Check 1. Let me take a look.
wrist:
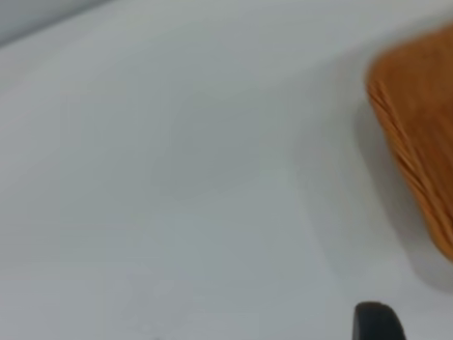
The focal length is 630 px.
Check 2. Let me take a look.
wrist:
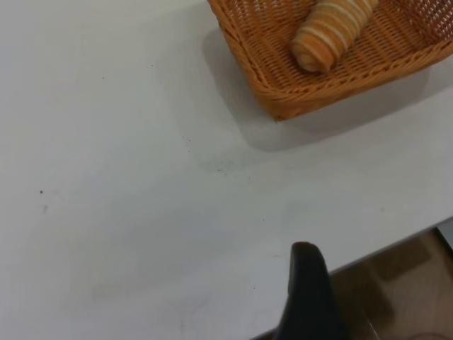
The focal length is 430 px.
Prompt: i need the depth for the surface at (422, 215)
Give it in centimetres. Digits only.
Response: 45.6

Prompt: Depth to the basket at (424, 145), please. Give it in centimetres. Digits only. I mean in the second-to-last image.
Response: 56.6

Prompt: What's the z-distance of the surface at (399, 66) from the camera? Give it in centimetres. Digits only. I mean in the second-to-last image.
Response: 52.7

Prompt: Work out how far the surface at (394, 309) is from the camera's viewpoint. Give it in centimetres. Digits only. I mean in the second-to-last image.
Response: 53.3

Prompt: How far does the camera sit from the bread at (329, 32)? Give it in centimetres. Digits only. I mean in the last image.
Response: 50.1

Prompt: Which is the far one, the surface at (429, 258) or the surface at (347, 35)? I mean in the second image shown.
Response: surface at (429, 258)

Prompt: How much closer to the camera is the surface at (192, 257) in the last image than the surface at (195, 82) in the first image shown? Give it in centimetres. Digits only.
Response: 21.5

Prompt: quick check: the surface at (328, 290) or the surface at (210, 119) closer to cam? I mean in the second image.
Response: surface at (328, 290)

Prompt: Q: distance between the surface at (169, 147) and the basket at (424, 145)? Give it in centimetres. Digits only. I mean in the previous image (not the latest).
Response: 24.3

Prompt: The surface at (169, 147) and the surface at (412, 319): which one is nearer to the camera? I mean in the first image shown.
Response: surface at (412, 319)

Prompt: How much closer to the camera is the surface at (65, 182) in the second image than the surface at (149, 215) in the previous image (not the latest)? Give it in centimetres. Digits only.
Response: 12.9

